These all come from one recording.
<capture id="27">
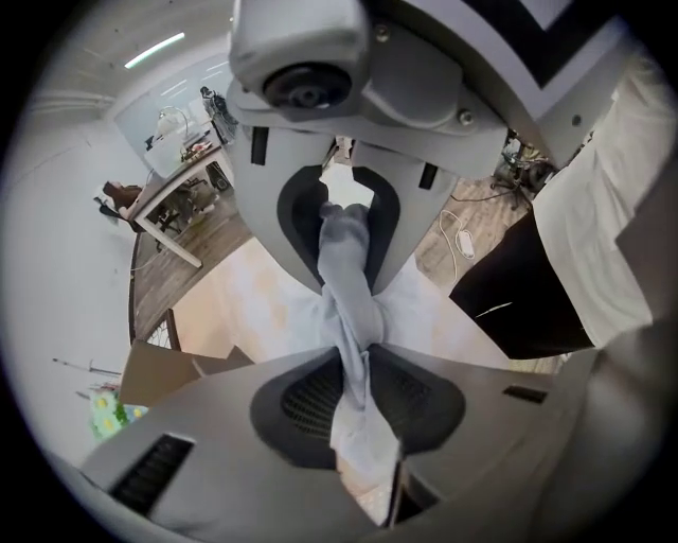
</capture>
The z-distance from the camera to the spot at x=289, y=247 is 10.2 centimeters.
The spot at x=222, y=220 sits 141.1 centimeters from the camera.
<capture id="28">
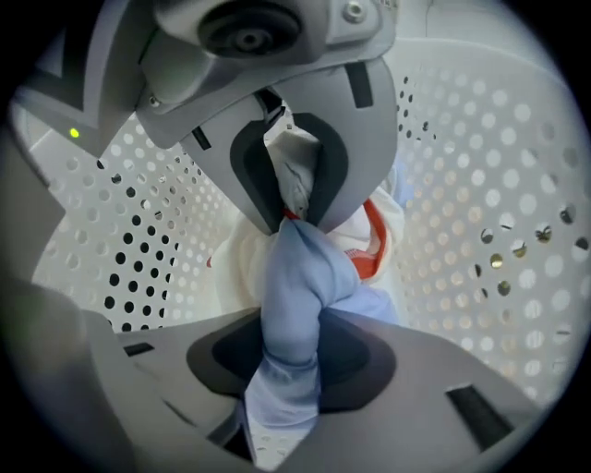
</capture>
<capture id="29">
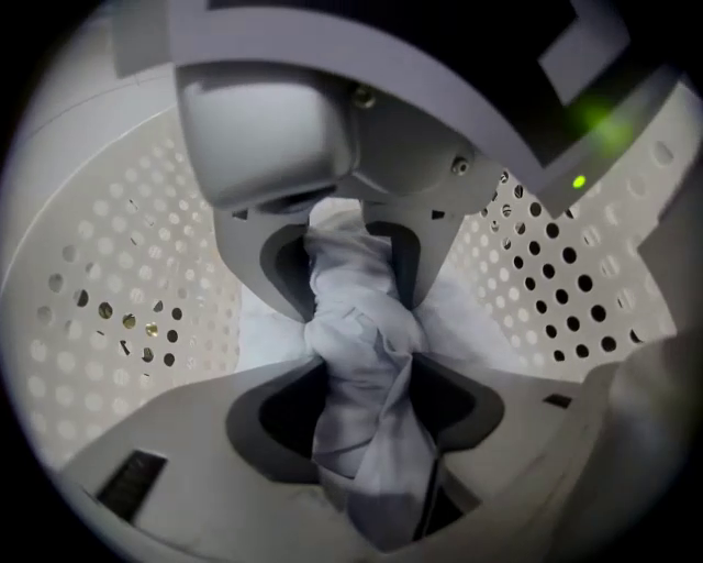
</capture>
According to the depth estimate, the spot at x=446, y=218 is 7.7 centimeters from the camera.
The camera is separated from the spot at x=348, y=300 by 7.9 centimeters.
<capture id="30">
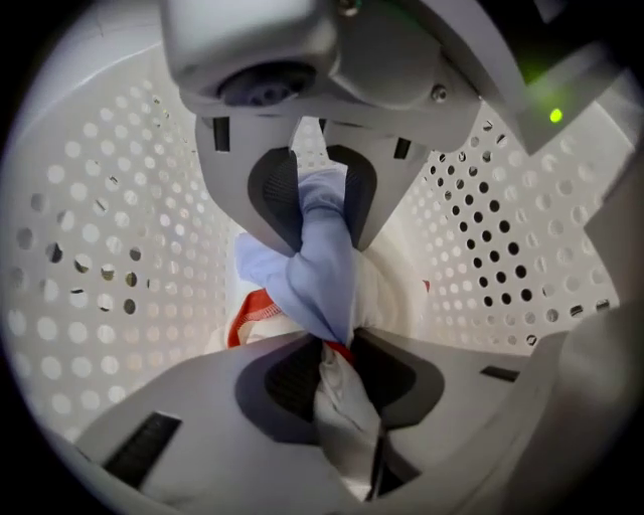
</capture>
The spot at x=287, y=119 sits 3.8 centimeters from the camera.
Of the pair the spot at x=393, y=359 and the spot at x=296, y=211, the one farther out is the spot at x=296, y=211.
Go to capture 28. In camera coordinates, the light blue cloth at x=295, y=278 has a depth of 8.8 centimeters.
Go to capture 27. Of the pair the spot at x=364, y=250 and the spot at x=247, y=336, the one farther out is the spot at x=247, y=336.
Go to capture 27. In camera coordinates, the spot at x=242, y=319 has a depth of 21.7 centimeters.
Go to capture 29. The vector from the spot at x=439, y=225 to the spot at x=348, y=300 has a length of 6.1 centimeters.
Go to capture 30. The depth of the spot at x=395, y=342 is 7.7 centimeters.
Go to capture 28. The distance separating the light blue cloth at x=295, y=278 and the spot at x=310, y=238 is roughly 2.8 centimeters.
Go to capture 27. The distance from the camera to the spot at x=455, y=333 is 19.7 centimeters.
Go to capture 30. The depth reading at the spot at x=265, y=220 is 7.3 centimeters.
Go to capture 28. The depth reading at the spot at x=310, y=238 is 9.3 centimeters.
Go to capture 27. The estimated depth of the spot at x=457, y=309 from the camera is 21.2 centimeters.
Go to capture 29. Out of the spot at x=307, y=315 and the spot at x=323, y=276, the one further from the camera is the spot at x=307, y=315.
